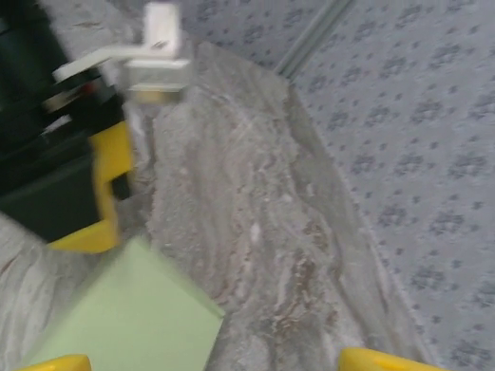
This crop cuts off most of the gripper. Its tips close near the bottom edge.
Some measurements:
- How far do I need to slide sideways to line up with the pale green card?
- 4.5 centimeters to the left.
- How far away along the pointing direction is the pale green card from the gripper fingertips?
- ~13.1 centimeters.
